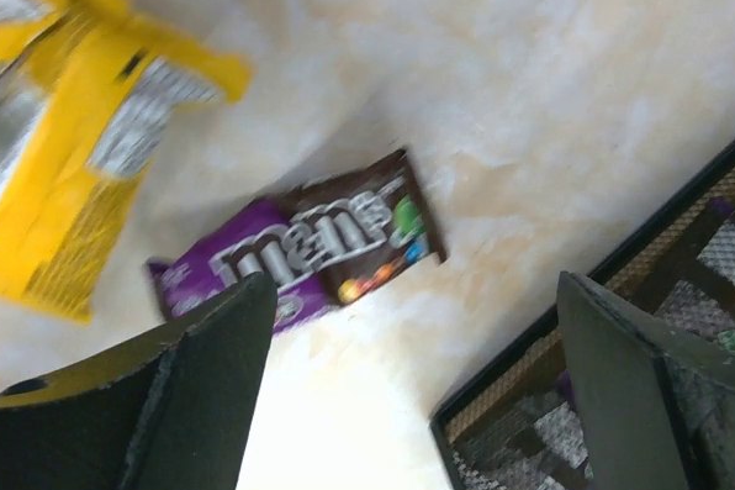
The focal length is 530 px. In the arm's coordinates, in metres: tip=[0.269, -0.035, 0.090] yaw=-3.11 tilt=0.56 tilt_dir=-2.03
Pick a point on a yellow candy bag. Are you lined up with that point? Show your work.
Yellow candy bag: pixel (12, 236)
Going straight down, the gripper lands at: (371, 207)
Offset right in the picture ≈ -0.117 m
Offset up in the picture ≈ 0.004 m
Picture right, in the arm's axes = (cos(yaw), sin(yaw)) = (cos(-3.11), sin(-3.11)) = (-1.000, -0.032)
Picture up, in the arm's axes = (-sin(yaw), cos(yaw)) = (0.032, -1.000)
Move = offset right × picture right + offset up × picture up = -0.117 × (-1.000, -0.032) + 0.004 × (0.032, -1.000) = (0.117, 0.000) m
Target = tip + move = (0.269, -0.035) + (0.117, 0.000) = (0.386, -0.035) m
Length of the move = √(0.117² + 0.000²) = 0.117 m
Lined up (within 0.02 m)? 0.117 ≥ 0.02, so no
